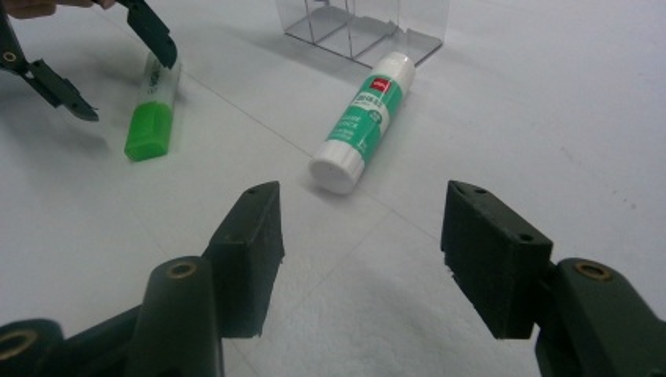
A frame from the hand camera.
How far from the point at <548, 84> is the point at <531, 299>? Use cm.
Approximately 19.0 cm
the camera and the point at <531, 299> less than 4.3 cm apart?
Nope
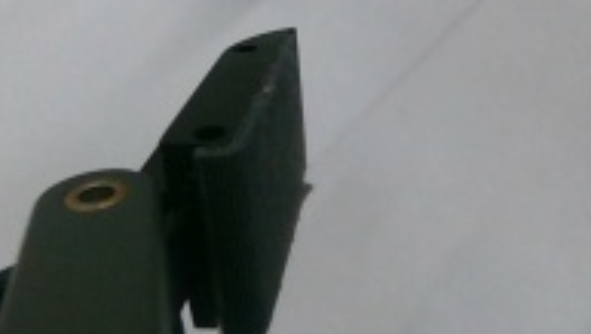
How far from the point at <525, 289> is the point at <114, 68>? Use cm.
Approximately 14.6 cm
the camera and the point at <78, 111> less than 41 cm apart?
Yep
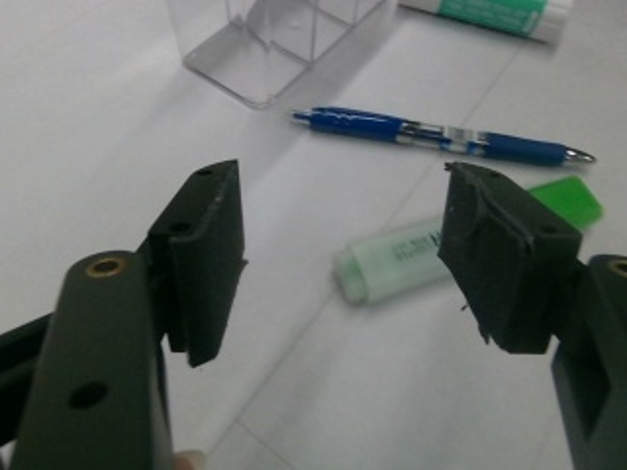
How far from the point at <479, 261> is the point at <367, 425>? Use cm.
Approximately 8.3 cm
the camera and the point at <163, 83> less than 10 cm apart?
Nope
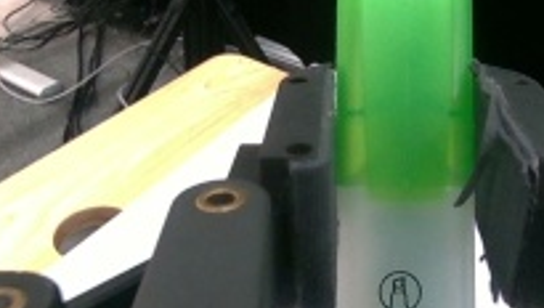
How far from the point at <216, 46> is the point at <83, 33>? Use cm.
Approximately 49.1 cm
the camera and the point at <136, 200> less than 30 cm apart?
Nope
